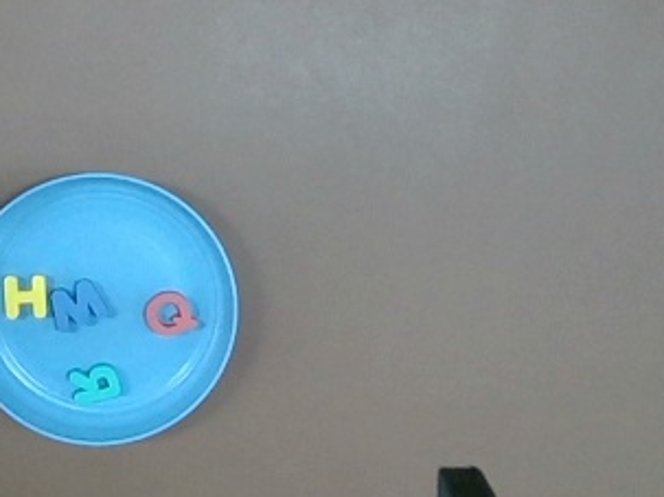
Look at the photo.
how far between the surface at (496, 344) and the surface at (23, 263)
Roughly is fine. 14 in
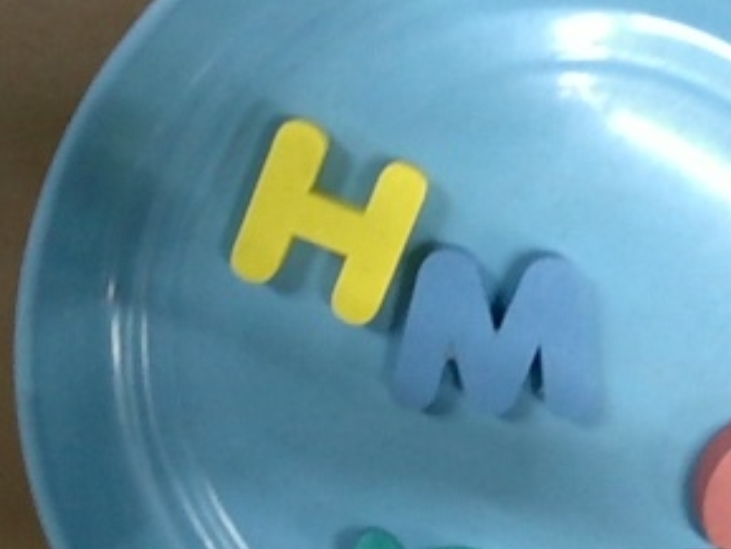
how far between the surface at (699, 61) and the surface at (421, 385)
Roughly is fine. 3 in
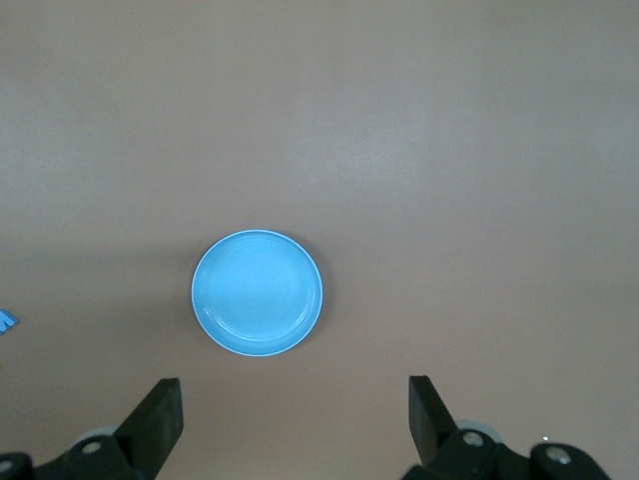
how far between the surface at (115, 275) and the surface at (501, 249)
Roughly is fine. 24 in
